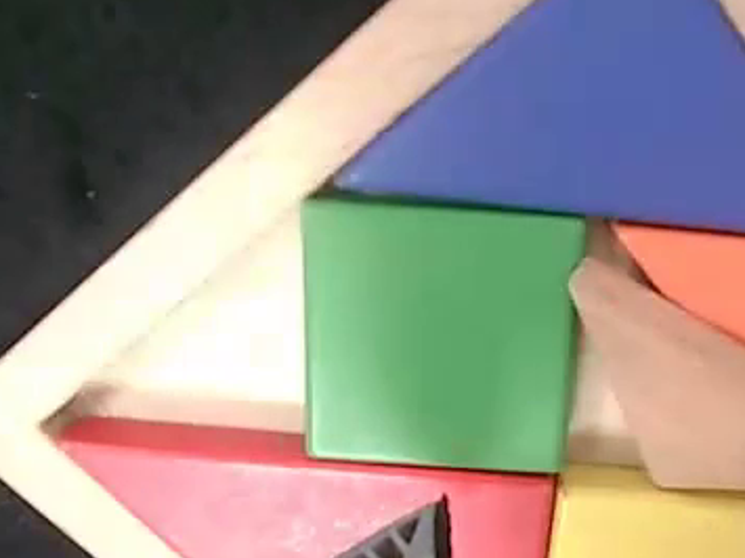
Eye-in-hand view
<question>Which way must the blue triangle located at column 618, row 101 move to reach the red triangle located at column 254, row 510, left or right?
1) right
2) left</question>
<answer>2</answer>
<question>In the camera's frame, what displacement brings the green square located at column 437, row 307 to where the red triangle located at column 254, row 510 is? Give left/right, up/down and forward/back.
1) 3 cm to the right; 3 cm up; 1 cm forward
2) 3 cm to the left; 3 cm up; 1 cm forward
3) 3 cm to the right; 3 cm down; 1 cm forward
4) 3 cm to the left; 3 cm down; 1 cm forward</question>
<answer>4</answer>
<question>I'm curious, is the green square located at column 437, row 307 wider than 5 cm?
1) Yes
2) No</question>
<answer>2</answer>
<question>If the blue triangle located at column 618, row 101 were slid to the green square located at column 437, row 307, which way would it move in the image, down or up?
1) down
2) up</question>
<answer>1</answer>
